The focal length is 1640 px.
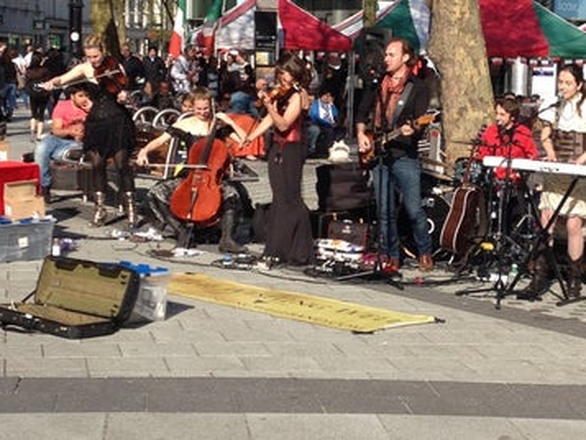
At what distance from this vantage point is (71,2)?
28.9 m

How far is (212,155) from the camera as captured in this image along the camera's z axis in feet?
42.2

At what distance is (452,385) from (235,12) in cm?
2510

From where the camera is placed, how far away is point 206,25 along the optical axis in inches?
1534

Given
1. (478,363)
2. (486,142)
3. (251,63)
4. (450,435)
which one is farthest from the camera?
(251,63)

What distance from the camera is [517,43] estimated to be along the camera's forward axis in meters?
29.2

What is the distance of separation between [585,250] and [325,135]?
12.9 meters

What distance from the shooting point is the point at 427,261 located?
475 inches

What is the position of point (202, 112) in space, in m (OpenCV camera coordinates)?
(-0.75, -0.90, 13.71)

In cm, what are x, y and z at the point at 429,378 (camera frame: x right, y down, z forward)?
(64, 75, 770)

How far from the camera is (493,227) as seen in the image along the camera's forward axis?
11.8 metres

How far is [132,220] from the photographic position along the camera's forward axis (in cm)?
1383

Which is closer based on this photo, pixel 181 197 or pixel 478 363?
pixel 478 363

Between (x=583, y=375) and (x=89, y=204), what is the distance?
862 cm

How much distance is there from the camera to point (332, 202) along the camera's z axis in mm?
12497

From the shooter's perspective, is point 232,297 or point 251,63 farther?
point 251,63

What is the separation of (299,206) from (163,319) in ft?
9.78

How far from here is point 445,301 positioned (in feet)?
34.2

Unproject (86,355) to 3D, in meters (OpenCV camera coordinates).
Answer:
(-1.01, 0.66, 8.04)

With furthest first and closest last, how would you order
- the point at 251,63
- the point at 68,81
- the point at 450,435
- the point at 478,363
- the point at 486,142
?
the point at 251,63, the point at 68,81, the point at 486,142, the point at 478,363, the point at 450,435

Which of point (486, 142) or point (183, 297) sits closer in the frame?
point (183, 297)

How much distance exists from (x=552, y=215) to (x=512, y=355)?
2.34 metres

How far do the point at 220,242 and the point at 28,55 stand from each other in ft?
102
